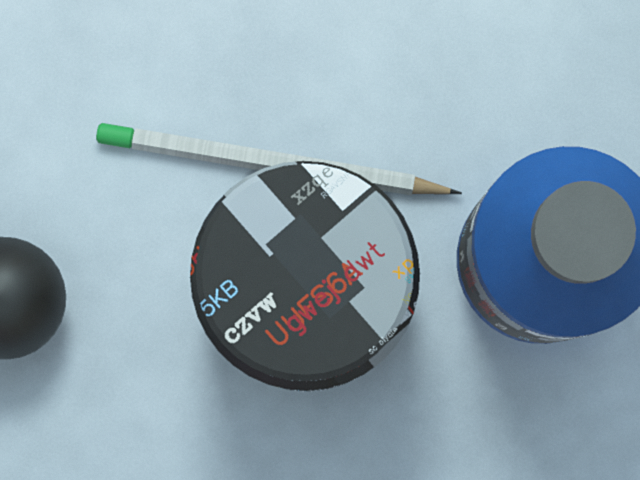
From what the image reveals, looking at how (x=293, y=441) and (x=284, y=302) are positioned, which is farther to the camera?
(x=293, y=441)

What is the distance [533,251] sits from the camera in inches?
25.82

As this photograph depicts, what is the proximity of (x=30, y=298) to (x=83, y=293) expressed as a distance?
0.138 feet

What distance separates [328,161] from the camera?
0.769 m

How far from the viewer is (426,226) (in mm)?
772

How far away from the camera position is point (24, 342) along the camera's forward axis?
0.735 meters

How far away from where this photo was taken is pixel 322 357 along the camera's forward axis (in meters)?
0.669

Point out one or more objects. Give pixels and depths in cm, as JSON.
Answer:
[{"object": "bottle", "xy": [554, 247], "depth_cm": 63.9}, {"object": "pencil", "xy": [252, 157], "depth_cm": 76.6}]

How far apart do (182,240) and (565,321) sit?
0.163 meters

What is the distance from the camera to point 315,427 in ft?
2.515

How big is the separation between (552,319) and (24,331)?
0.184 meters

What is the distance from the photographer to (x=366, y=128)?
2.540 ft

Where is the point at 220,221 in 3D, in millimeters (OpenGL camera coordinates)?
(-31, 6, -673)

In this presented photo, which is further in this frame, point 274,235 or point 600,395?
point 600,395

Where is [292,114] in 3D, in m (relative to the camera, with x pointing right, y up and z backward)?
(-0.010, 0.045, -0.775)

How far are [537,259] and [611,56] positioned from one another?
14.6 cm

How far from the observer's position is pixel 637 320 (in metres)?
0.769
